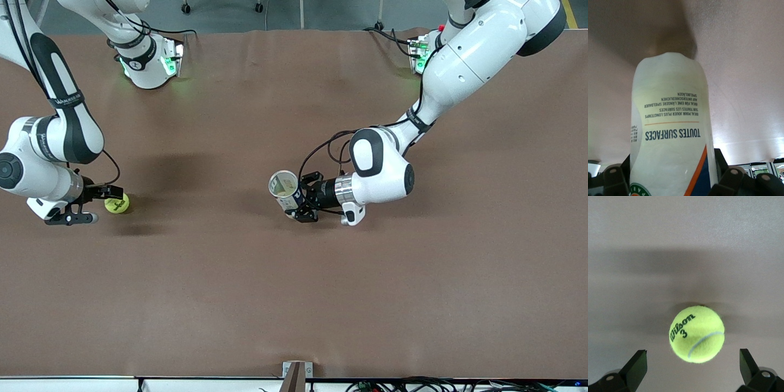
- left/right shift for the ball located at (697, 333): right: 0.4 centimeters
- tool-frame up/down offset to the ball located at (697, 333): up: 1.8 centimeters
